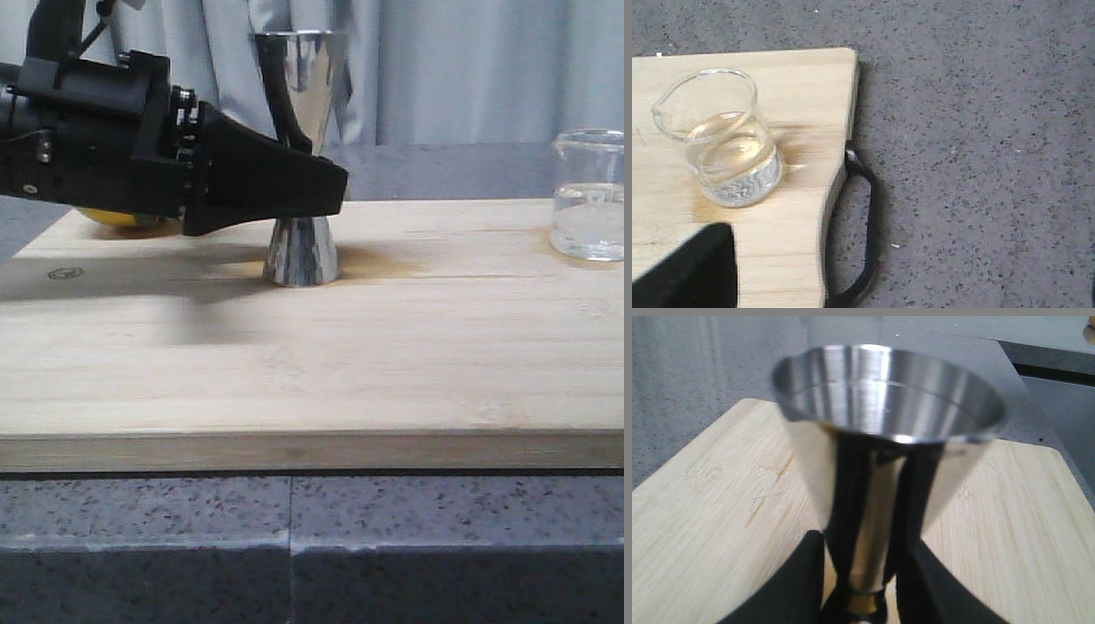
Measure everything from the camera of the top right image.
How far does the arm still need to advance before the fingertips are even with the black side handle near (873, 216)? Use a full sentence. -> The fingertips would come level with the black side handle near (873, 216) after a forward move of 17.7 cm.
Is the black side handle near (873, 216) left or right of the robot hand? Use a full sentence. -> Aligning the TCP with the black side handle near (873, 216) requires a shift to the left.
